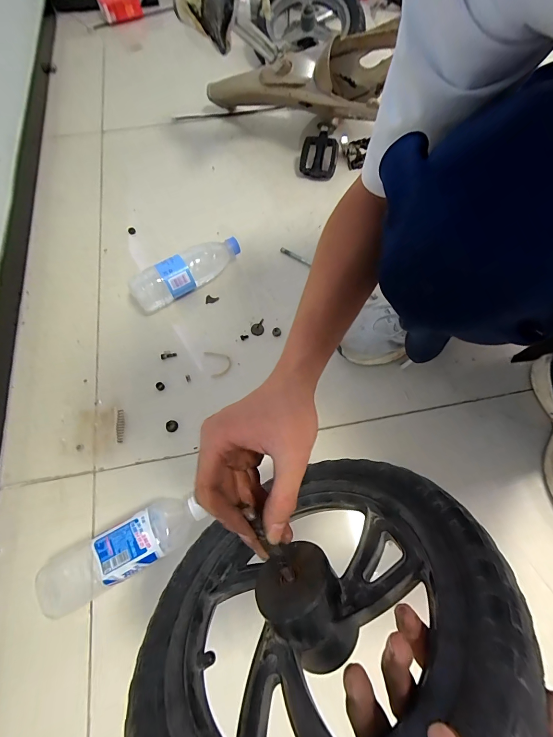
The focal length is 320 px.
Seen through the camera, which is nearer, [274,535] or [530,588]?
[274,535]

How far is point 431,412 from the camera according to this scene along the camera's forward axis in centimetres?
52.7

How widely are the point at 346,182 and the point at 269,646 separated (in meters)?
0.793

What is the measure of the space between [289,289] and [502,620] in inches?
20.93

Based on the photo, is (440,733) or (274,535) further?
(274,535)

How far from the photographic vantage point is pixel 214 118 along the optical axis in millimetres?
777

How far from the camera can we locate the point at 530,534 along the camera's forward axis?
46.3 centimetres

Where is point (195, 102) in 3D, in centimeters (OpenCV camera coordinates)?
(-26.0, -85.2, 103.9)

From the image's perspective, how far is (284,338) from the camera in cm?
57.6

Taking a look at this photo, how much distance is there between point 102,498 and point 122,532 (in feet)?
0.325

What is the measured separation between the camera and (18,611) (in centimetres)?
42.7

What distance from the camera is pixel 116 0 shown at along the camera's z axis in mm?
906

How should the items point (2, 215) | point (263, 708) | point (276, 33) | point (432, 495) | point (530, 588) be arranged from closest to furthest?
point (263, 708), point (432, 495), point (530, 588), point (2, 215), point (276, 33)

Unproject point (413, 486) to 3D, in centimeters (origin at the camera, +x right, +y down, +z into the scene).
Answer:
(10.9, 9.4, 26.0)

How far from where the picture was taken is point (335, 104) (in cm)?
61.8

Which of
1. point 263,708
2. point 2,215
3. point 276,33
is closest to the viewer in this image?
point 263,708

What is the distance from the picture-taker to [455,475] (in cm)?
50.2

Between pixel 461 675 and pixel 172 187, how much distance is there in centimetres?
85.2

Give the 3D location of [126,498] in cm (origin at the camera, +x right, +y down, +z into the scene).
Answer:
(-21.7, 18.9, 47.2)

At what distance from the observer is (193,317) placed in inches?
23.08

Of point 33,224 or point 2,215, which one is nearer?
point 2,215

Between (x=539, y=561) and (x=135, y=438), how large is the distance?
60.8 cm

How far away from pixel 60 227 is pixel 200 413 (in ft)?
1.702
